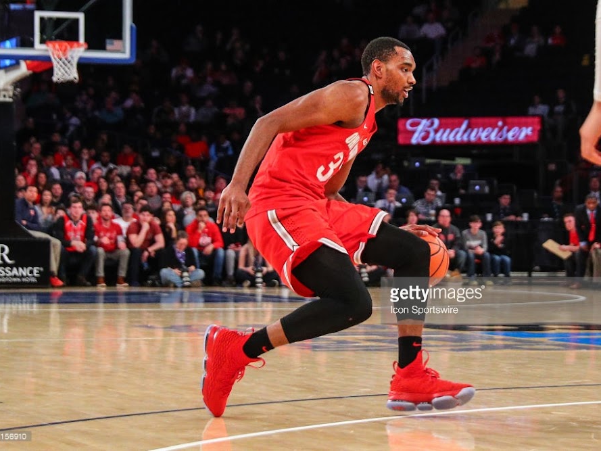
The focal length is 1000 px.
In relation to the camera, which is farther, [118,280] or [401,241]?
[118,280]

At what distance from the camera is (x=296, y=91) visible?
23.3 m

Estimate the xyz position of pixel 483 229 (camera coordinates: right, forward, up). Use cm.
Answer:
(321, 1750, -7)

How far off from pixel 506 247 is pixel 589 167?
381cm

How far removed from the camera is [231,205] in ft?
12.9

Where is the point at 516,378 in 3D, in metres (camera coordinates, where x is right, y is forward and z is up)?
(1.17, 5.39, -0.83)

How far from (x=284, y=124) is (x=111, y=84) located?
18.7 m

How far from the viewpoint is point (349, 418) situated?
165 inches

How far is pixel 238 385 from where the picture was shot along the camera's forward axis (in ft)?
16.9

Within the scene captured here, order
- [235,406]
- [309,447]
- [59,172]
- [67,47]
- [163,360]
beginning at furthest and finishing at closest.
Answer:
1. [59,172]
2. [67,47]
3. [163,360]
4. [235,406]
5. [309,447]

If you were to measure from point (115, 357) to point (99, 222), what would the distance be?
8.66 meters

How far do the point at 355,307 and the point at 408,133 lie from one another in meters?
18.1

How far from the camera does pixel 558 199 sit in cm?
1909

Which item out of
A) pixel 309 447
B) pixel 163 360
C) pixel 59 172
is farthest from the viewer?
pixel 59 172

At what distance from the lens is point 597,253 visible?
49.1 ft

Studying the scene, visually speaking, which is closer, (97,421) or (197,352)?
(97,421)

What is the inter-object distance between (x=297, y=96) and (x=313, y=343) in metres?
15.8

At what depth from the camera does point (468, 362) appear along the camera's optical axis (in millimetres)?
6088

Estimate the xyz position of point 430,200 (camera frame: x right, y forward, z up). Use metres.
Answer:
(2.27, 17.41, 0.44)

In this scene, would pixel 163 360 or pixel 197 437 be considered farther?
pixel 163 360

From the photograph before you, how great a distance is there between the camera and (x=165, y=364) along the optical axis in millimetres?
5894

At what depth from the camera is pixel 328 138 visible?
455 cm

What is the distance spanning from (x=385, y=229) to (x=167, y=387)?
4.46ft
